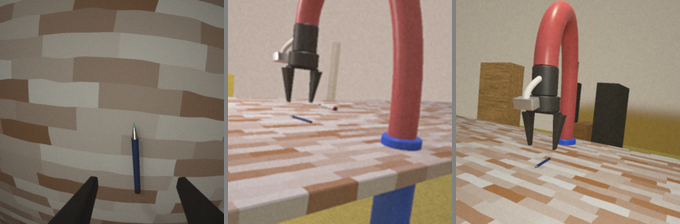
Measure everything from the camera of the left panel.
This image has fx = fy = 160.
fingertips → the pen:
4.0 centimetres
